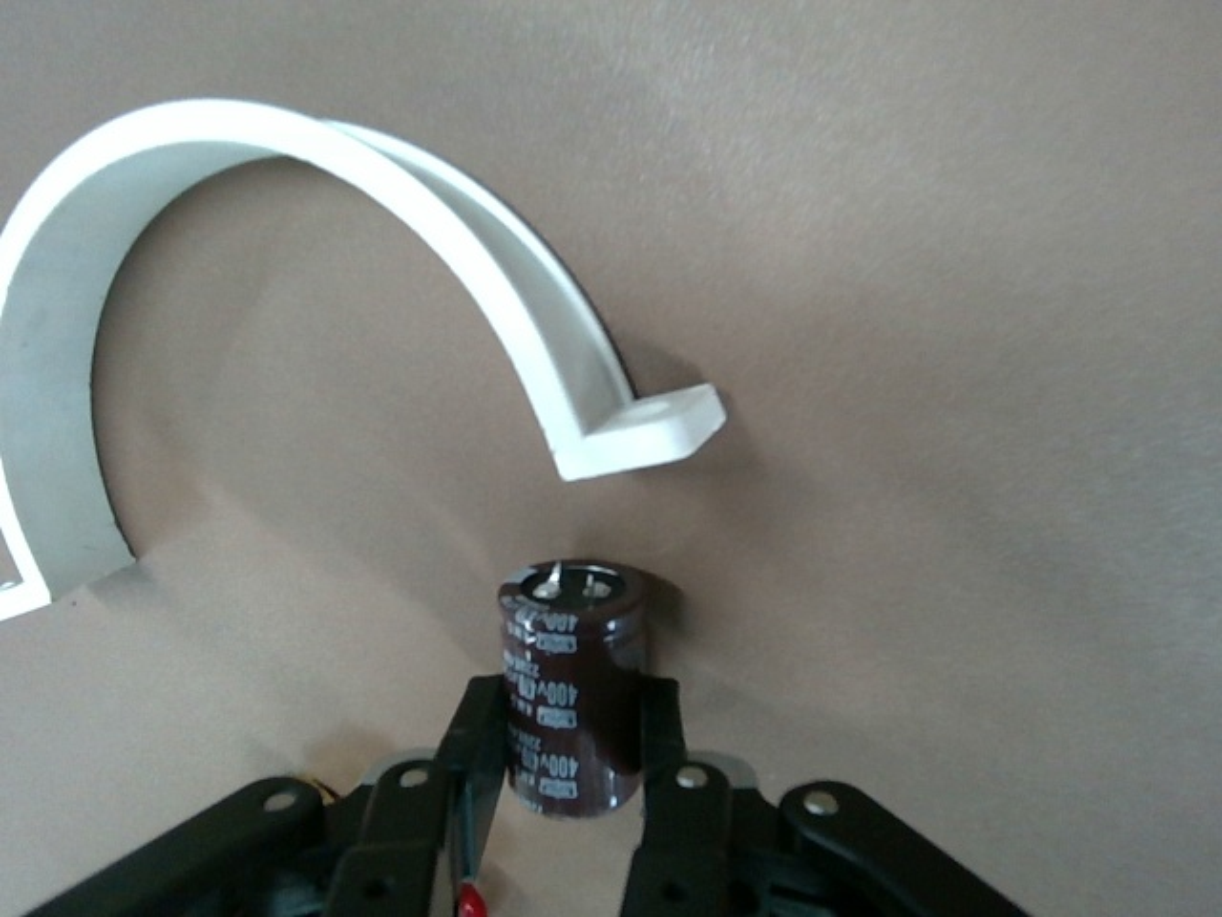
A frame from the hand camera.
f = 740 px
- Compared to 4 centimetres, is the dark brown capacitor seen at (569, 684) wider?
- Nope
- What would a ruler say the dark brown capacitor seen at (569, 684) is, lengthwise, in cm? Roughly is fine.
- Roughly 5 centimetres
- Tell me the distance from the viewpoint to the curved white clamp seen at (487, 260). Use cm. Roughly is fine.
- Roughly 12 centimetres
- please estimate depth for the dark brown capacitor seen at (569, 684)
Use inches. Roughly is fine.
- Roughly 5 inches
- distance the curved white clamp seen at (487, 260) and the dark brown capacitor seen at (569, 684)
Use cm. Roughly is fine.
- Roughly 8 centimetres
